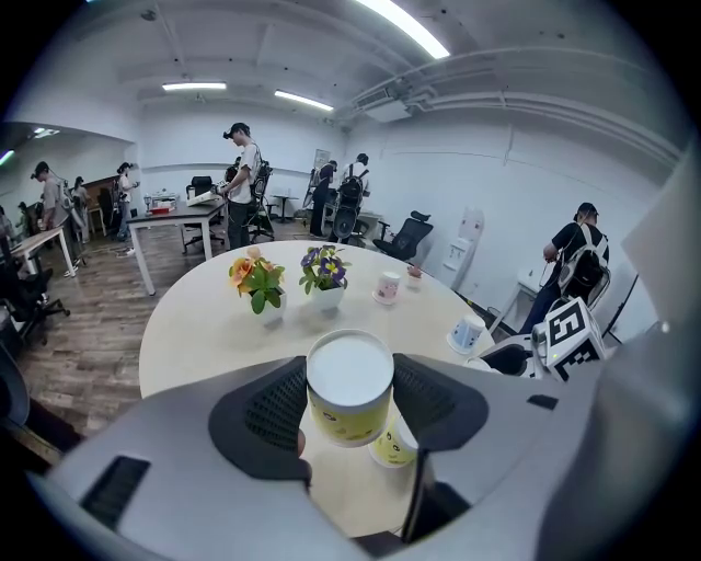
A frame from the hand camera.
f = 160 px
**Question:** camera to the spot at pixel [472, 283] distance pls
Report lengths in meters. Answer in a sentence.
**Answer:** Its depth is about 2.04 m.

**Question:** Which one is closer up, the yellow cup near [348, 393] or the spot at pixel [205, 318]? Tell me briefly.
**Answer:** Closer: the yellow cup near [348, 393]

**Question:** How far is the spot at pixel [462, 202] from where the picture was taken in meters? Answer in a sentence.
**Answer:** I'd estimate 2.04 m.

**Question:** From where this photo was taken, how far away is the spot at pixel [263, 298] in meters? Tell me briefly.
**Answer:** 0.27 m from the camera.

